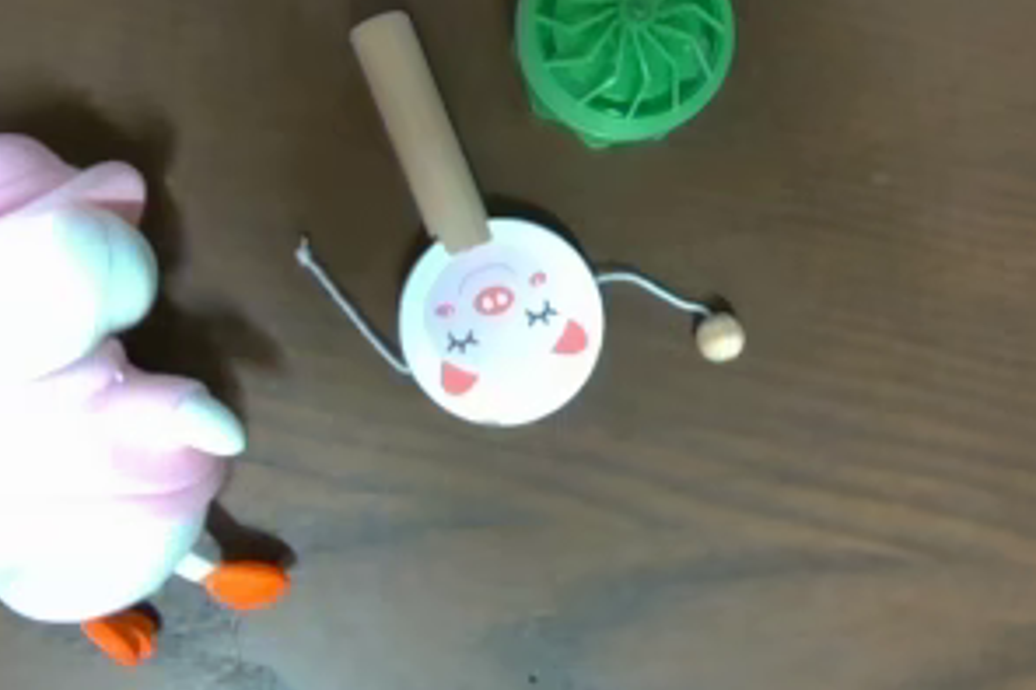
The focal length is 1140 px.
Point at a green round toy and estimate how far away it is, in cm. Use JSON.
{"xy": [621, 1], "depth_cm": 26.0}
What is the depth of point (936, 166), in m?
0.302
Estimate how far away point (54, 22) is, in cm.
27.0
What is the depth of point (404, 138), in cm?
26.9
